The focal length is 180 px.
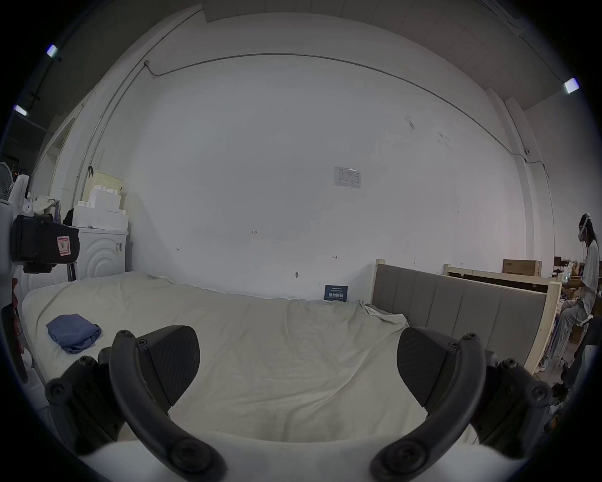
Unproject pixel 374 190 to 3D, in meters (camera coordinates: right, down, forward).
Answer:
(0.605, -0.418, 1.354)

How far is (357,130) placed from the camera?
1.361m

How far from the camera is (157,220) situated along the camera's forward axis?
1233 millimetres

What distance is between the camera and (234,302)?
3.210 feet

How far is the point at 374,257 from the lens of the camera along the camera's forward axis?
1334 mm

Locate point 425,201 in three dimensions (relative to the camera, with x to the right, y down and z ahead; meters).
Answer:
(1.172, -0.376, 1.388)

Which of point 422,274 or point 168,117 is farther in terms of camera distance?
point 168,117

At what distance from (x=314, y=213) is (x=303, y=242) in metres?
0.228

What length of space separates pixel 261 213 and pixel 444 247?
1728 mm

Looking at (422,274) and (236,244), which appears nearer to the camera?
(422,274)

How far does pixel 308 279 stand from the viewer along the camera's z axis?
1296 mm

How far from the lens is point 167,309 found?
662 mm

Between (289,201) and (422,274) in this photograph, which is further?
(289,201)

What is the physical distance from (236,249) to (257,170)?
62.8 cm

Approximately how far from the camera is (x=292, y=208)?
130.6 cm

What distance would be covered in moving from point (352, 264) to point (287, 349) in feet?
2.951

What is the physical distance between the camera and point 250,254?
1.274 meters

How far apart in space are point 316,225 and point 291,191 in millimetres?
320

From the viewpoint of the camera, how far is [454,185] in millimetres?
1423

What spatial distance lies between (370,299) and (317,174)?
1054 mm

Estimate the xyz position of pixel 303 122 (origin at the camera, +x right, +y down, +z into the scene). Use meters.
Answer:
(0.016, -1.029, 1.326)
